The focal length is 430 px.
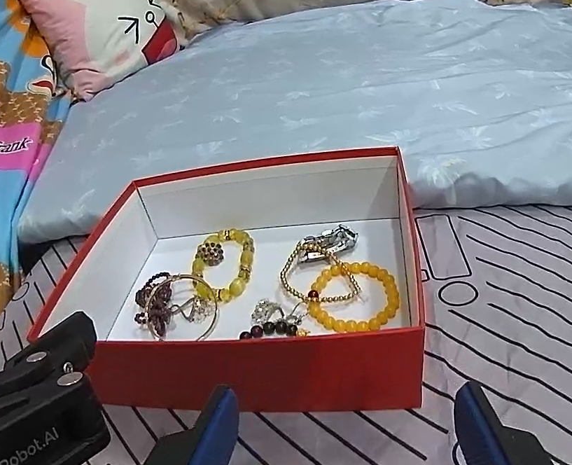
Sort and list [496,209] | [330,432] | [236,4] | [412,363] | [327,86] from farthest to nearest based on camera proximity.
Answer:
[236,4] → [327,86] → [496,209] → [330,432] → [412,363]

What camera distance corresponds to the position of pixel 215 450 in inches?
3.70

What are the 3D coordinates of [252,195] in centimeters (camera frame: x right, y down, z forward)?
(-2.8, -3.1, 36.2)

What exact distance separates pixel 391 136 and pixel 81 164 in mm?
378

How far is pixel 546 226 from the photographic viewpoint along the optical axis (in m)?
0.308

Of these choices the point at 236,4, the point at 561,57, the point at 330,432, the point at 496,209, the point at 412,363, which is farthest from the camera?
the point at 236,4

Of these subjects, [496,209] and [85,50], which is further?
[85,50]

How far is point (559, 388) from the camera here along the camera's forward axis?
0.195 m

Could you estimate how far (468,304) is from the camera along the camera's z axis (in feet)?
0.859

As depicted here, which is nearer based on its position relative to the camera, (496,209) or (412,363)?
(412,363)

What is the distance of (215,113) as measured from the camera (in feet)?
1.781

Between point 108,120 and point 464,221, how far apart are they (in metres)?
0.558

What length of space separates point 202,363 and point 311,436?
7.0cm

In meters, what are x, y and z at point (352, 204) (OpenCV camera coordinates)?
(0.054, -0.023, 0.353)

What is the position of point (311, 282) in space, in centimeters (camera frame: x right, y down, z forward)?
(1.8, 3.6, 31.1)

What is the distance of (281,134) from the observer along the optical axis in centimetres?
45.2

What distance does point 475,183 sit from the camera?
0.328 metres

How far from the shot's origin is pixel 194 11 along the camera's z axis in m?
1.033

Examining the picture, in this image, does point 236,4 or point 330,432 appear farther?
point 236,4

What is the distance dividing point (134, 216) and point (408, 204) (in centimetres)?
23.5

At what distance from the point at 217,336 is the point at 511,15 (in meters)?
0.941

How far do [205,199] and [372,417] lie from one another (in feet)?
0.759

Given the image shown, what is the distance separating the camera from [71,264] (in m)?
0.284
